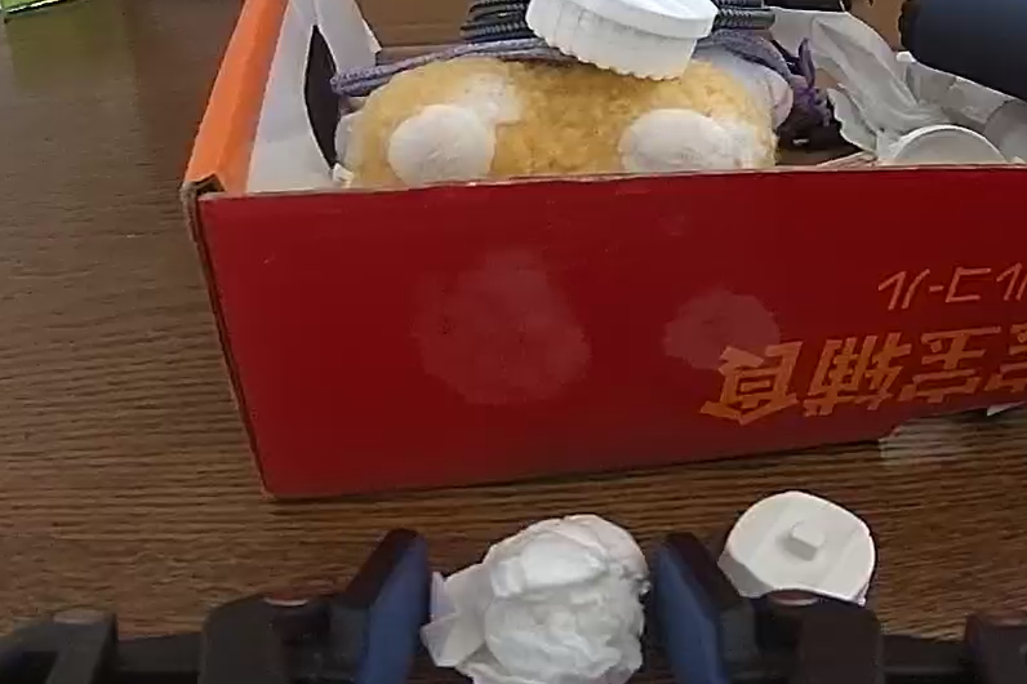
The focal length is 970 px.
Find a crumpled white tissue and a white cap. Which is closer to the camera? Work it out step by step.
Crumpled white tissue: at (554, 607), depth ≈ 14.0 cm
White cap: at (799, 555), depth ≈ 16.4 cm
Depths: 14.0 < 16.4
Closer to the camera: crumpled white tissue
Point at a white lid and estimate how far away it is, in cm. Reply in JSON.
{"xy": [618, 13], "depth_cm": 18.6}
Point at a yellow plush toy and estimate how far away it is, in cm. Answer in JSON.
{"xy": [554, 123], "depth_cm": 20.3}
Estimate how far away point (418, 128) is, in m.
0.20
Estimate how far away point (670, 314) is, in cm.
16.5
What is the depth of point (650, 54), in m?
0.19
